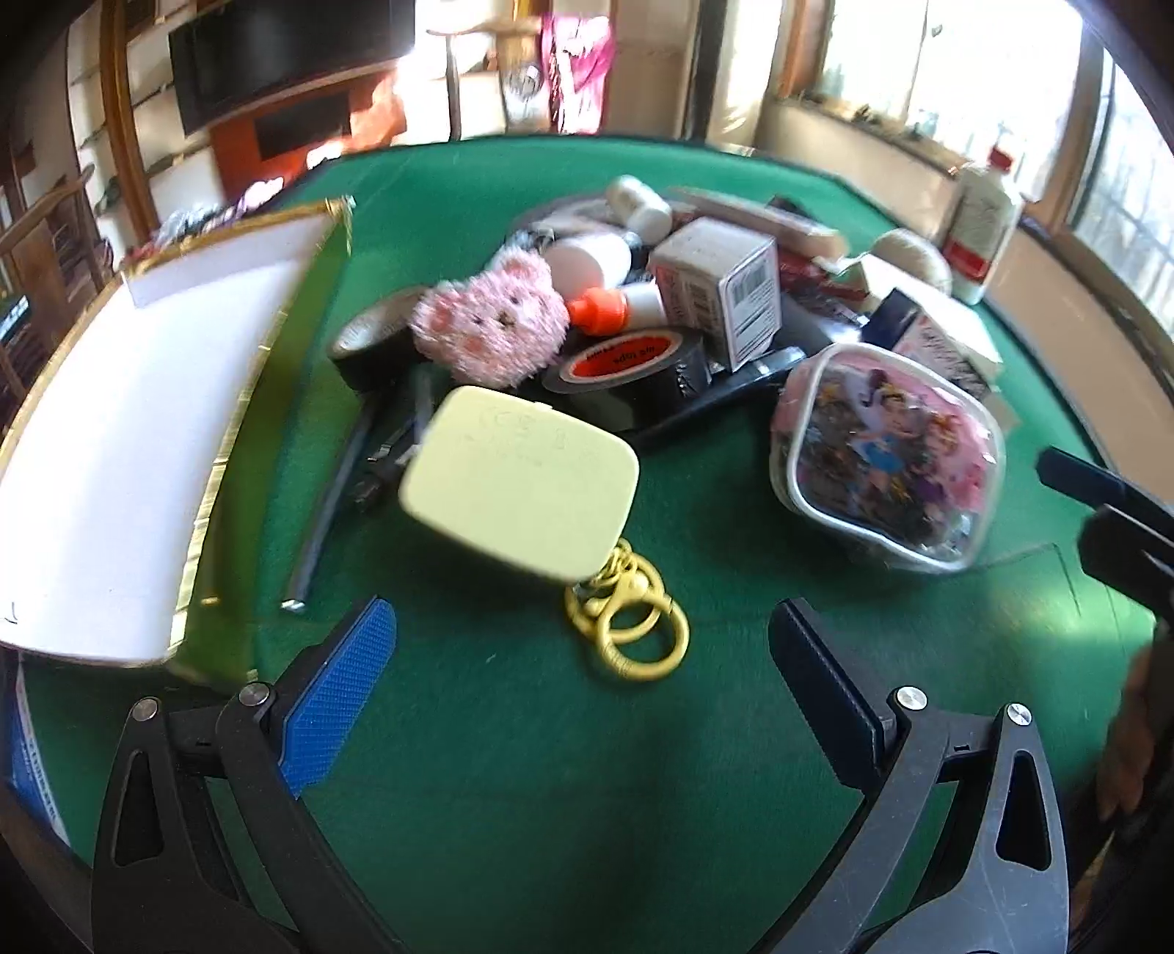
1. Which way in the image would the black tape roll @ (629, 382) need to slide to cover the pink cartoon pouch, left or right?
right
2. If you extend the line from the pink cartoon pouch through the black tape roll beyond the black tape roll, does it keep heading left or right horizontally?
left
